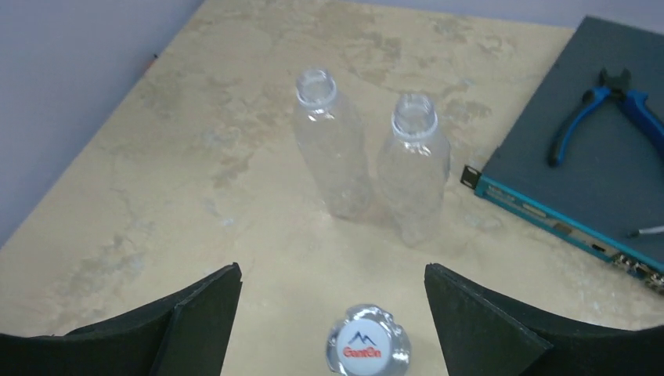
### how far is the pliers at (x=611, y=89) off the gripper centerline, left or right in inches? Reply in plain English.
I'd say 12.2 inches right.

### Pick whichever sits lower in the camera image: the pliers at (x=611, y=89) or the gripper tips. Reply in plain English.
The gripper tips are lower in the camera image.

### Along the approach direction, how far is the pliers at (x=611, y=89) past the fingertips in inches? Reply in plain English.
Still 10.4 inches.

